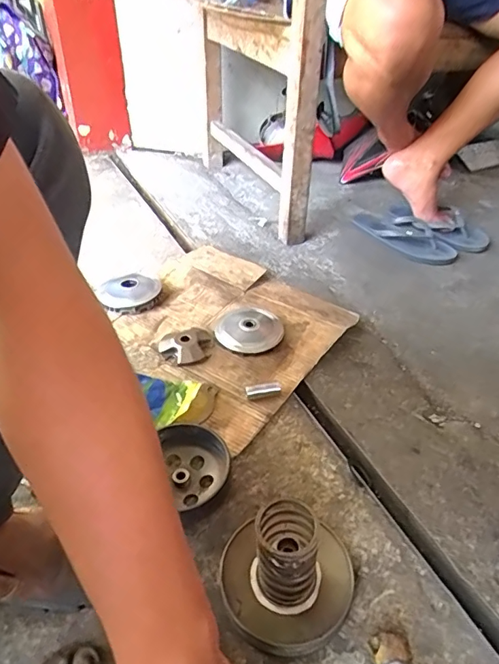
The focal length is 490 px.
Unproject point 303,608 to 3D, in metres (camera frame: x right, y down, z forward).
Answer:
(0.054, 0.276, 0.491)

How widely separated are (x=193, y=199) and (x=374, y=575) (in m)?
1.09

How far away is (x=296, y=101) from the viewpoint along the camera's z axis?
1070mm

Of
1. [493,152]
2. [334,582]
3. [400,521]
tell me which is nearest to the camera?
[334,582]

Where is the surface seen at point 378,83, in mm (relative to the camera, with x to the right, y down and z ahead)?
(226, -436, 863)

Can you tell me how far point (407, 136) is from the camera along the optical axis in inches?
46.57

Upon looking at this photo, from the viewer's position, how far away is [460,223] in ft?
4.12

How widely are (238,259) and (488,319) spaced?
1.749 ft

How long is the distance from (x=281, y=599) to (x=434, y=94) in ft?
5.51

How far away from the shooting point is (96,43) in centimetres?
143.8

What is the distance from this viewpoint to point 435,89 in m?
1.65

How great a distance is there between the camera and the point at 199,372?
78.1 cm

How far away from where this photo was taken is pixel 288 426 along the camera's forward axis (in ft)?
2.29

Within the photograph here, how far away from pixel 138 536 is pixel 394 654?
331 mm

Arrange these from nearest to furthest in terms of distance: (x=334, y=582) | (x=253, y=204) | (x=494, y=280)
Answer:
(x=334, y=582) → (x=494, y=280) → (x=253, y=204)

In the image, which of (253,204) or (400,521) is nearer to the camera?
(400,521)

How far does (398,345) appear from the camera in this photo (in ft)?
3.03

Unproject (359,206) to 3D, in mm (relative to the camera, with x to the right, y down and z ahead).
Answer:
(330, -377, 1472)

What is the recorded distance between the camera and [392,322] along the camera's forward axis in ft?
3.29

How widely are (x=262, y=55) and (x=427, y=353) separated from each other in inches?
31.25

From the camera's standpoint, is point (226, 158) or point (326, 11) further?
point (226, 158)

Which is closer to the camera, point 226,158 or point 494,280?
point 494,280
